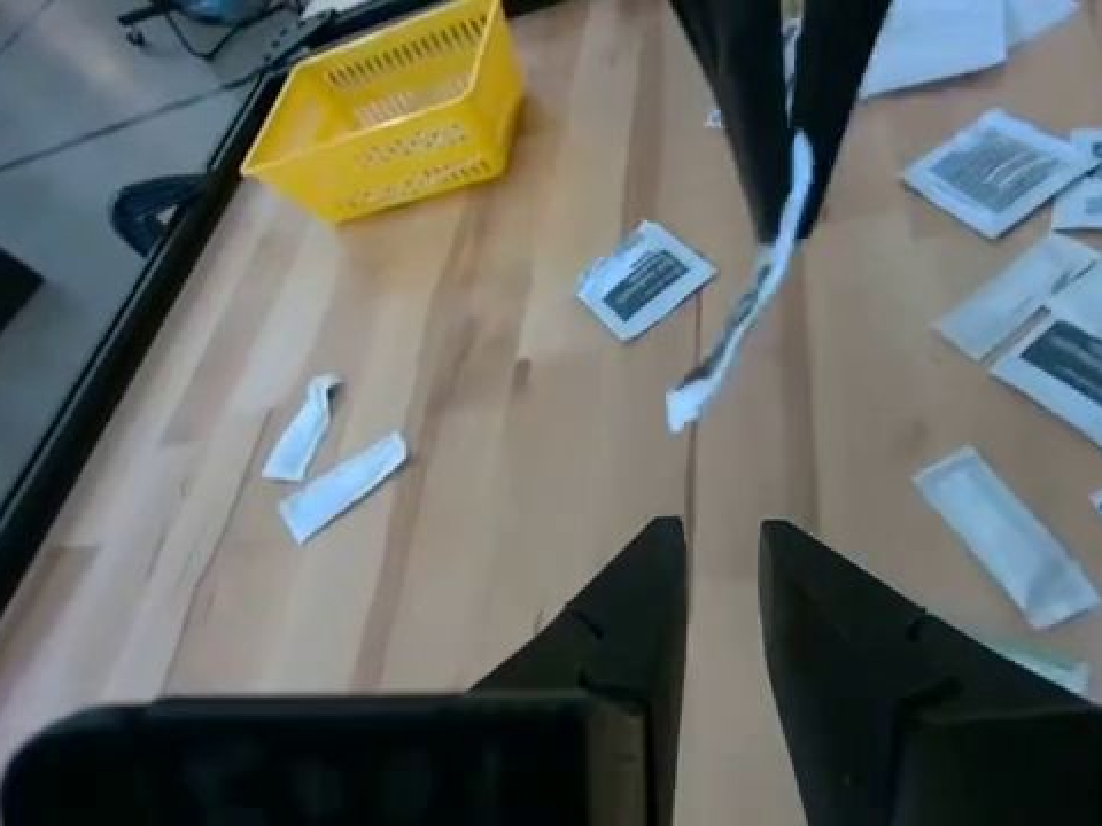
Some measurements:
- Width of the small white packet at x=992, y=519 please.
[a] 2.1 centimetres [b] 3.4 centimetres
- [a] 2.1 centimetres
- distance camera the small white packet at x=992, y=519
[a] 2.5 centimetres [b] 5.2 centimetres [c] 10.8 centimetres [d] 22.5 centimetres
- [d] 22.5 centimetres
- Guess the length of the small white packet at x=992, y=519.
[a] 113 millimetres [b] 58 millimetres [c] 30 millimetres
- [b] 58 millimetres
